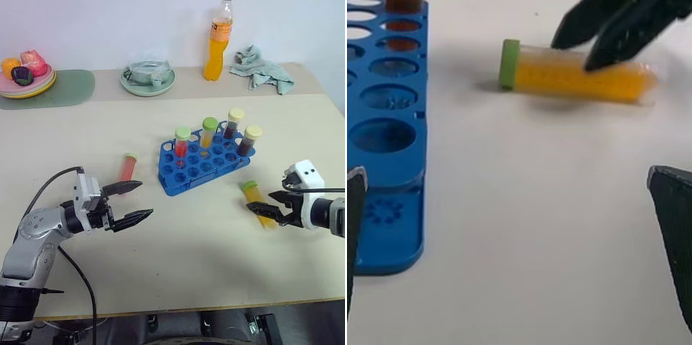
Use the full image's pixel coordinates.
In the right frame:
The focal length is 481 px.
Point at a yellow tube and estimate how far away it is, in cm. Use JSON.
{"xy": [575, 76], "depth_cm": 33.7}
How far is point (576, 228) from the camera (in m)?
0.223
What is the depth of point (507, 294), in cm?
18.7
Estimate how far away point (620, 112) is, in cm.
32.8
